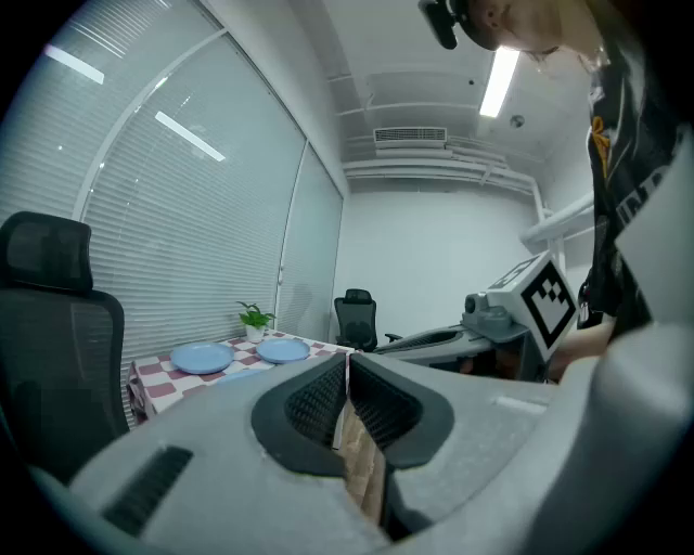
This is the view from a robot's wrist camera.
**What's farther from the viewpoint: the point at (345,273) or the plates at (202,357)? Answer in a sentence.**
The point at (345,273) sits farther back.

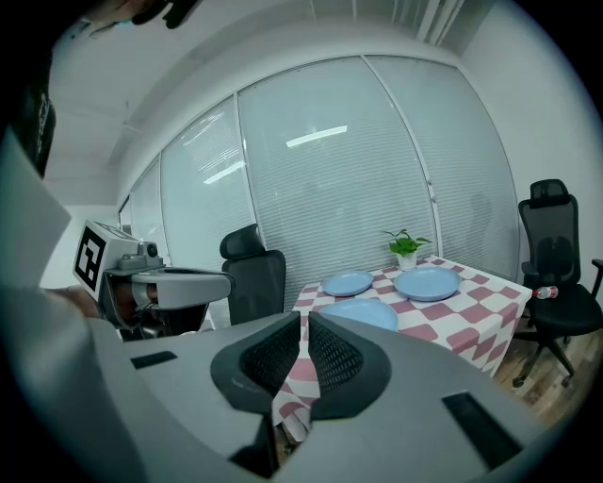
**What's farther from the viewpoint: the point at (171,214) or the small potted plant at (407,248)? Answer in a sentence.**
The point at (171,214) sits farther back.

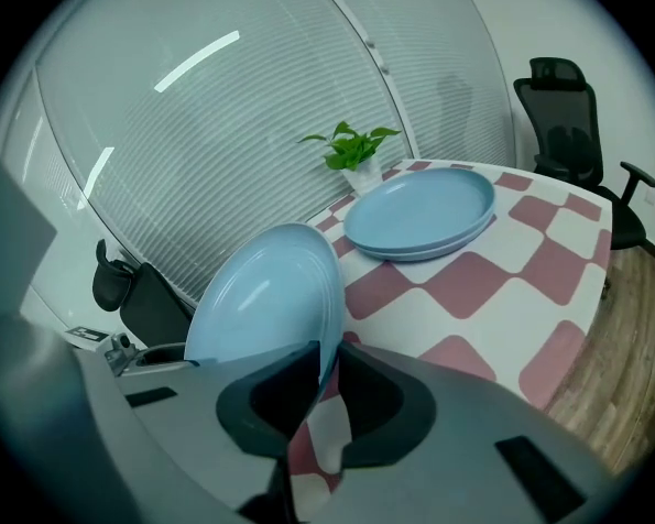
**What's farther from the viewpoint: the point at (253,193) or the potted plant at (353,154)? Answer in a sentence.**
The point at (253,193) sits farther back.

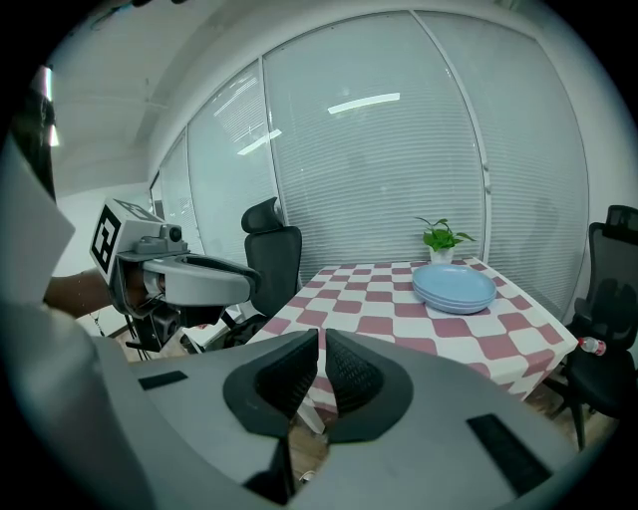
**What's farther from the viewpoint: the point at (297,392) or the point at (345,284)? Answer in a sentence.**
The point at (345,284) sits farther back.

